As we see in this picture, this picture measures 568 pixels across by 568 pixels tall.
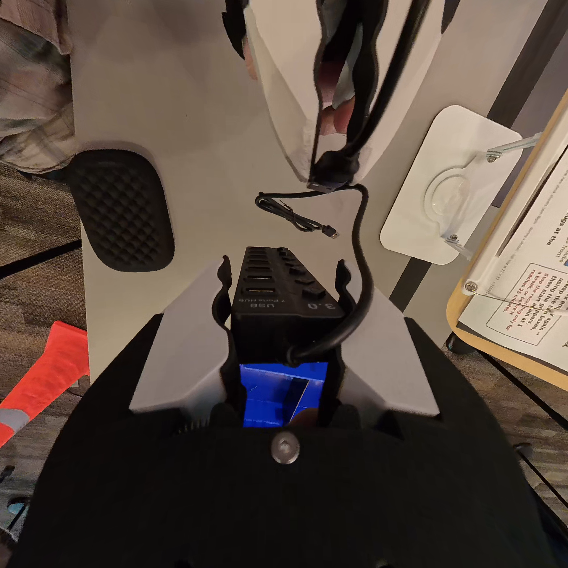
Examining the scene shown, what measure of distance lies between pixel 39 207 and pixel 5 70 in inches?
43.90

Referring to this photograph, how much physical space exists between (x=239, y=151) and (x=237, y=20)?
0.285 m

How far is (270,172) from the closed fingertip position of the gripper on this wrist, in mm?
276

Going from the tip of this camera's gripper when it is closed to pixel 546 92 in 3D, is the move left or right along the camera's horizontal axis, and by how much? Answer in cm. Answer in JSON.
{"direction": "right", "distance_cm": 39.2}

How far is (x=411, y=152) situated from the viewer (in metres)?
0.377

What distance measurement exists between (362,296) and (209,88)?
38.1 centimetres

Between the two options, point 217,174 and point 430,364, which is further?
point 217,174

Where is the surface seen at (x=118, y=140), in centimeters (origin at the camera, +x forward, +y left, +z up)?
(34.3, 23.9, 20.7)

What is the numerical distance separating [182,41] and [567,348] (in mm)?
577

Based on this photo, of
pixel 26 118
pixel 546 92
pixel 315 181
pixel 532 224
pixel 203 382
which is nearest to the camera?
pixel 203 382

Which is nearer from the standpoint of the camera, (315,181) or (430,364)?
(430,364)

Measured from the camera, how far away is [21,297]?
1206mm

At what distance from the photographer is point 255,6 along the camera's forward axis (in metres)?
0.076

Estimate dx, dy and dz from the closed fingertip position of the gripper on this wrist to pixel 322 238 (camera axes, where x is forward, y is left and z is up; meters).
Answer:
(0.274, -0.069, 0.067)

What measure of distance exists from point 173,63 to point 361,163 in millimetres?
369

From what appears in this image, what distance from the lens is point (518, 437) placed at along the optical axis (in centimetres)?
207.2

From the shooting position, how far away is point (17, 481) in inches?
72.02

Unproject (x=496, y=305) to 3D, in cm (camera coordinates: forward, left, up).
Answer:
(27.2, -24.3, -2.4)

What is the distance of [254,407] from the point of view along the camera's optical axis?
0.573 metres

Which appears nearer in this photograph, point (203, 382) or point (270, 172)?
point (203, 382)

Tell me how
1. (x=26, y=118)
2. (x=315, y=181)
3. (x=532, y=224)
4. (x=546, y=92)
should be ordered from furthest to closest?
(x=546, y=92) → (x=26, y=118) → (x=532, y=224) → (x=315, y=181)

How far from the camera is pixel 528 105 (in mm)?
360

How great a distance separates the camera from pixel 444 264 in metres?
0.463

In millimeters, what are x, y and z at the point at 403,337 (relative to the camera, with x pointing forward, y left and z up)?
(81, -41, -18)

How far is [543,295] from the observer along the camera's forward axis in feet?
0.832

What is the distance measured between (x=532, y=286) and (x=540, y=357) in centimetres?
8.6

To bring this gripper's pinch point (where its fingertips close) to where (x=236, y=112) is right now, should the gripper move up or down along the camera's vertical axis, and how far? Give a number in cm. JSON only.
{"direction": "up", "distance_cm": 22.9}
